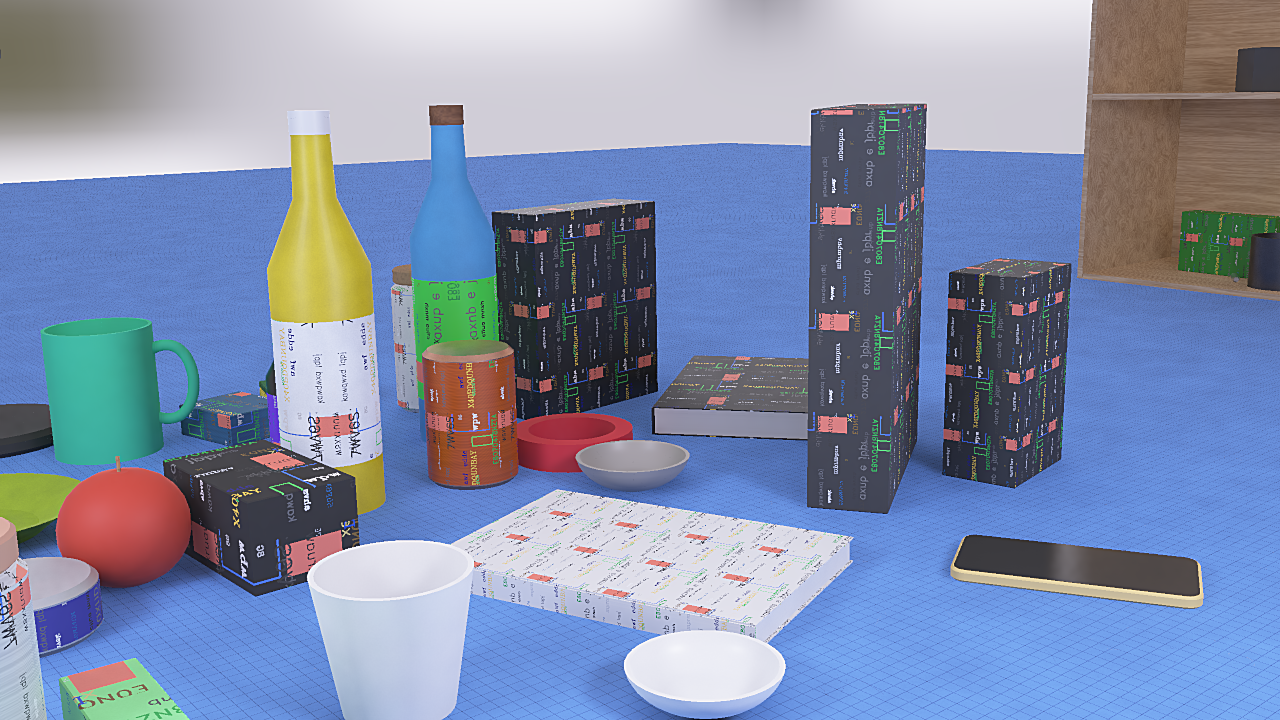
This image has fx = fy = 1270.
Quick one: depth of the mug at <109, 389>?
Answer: 1102 mm
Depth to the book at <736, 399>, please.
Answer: 1192 mm
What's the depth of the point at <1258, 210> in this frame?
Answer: 2093 mm
